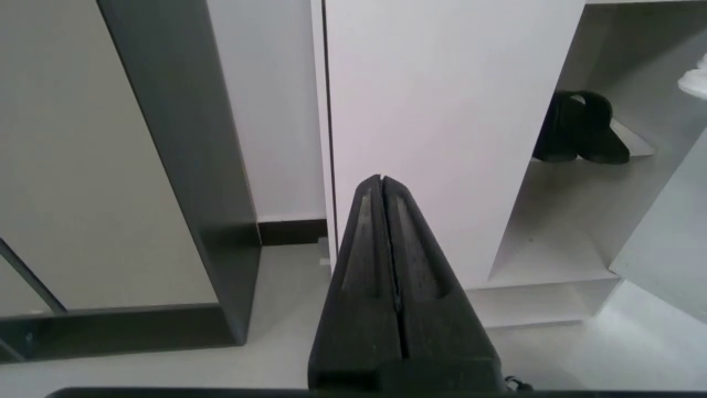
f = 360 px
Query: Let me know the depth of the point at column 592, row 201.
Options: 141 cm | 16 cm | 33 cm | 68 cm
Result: 68 cm
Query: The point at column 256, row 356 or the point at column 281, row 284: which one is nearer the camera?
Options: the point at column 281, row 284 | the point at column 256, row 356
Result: the point at column 256, row 356
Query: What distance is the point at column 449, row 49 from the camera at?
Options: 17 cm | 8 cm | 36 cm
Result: 36 cm
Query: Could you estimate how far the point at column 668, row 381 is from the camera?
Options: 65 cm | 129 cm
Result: 65 cm
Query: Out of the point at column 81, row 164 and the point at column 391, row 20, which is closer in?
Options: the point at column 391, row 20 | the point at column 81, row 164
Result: the point at column 391, row 20
